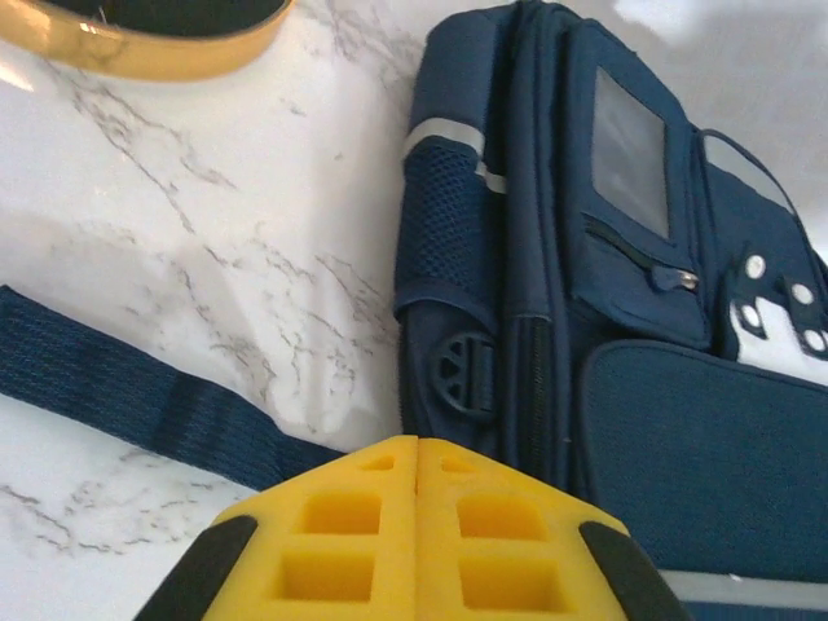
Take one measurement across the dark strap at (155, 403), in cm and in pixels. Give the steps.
True span ~ 2.4 cm
Endpoints: (137, 444), (173, 367)
Span in pixels = sqrt((173 - 137)**2 + (444 - 367)**2) = 85 px
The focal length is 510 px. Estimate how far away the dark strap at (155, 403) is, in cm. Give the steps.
Depth = focal length * true span / span in pixels = 510 * 2.4 / 85 = 14.4 cm
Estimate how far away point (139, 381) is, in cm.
14.5
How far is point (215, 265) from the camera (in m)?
0.174
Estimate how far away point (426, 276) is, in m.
0.180
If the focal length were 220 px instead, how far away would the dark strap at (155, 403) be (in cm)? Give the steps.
Depth = focal length * true span / span in pixels = 220 * 2.4 / 85 = 6.2 cm
